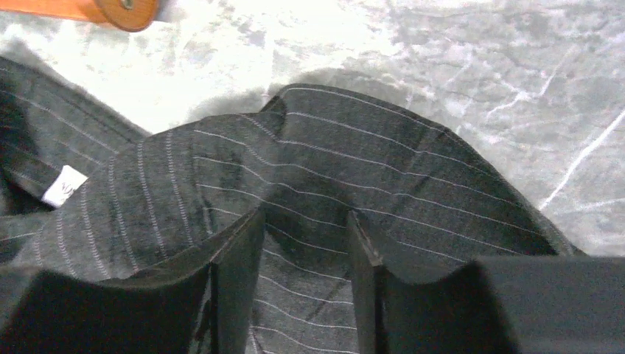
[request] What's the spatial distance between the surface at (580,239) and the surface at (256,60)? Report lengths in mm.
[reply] The distance separating the surface at (580,239) and the surface at (256,60) is roughly 169 millimetres.
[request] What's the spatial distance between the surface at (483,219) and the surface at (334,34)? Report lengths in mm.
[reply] The distance separating the surface at (483,219) and the surface at (334,34) is roughly 105 millimetres.
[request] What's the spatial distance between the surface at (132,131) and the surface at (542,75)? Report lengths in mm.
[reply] The distance separating the surface at (132,131) and the surface at (542,75) is roughly 195 millimetres.
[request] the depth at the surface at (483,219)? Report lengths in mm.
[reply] Measured from the camera, the surface at (483,219) is 141 millimetres away.
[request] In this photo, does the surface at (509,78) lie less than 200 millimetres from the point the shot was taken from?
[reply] yes
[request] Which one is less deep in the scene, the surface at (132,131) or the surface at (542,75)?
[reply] Checking the surface at (132,131) against the surface at (542,75), the one with less depth is the surface at (542,75).
